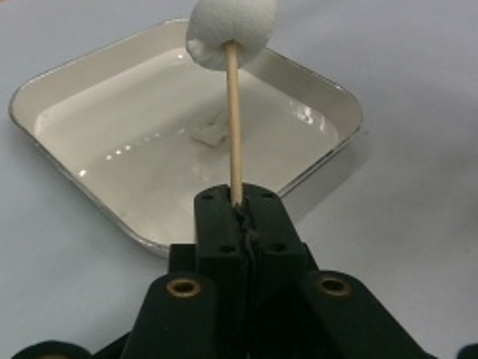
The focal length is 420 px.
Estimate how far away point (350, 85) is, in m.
0.27
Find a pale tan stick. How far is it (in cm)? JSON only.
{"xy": [231, 47], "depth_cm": 12.9}
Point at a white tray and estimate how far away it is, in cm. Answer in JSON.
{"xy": [114, 108], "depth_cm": 24.5}
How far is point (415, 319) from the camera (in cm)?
16.8
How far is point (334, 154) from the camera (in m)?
0.22
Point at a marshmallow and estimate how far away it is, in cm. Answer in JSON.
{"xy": [235, 10], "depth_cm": 12.0}
